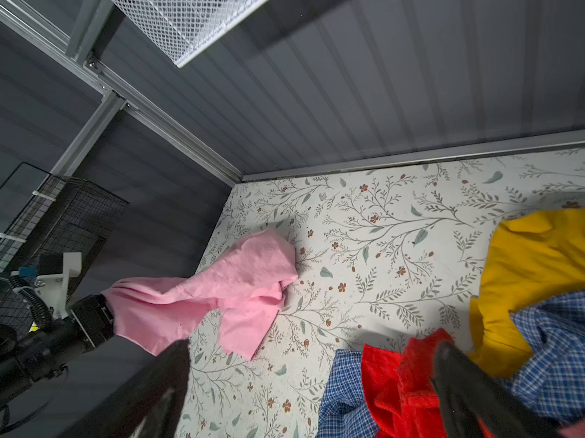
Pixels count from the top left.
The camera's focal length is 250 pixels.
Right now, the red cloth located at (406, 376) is 20.2 cm from the gripper tips.
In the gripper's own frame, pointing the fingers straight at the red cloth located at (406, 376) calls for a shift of 9.5 cm right and 15.6 cm down.
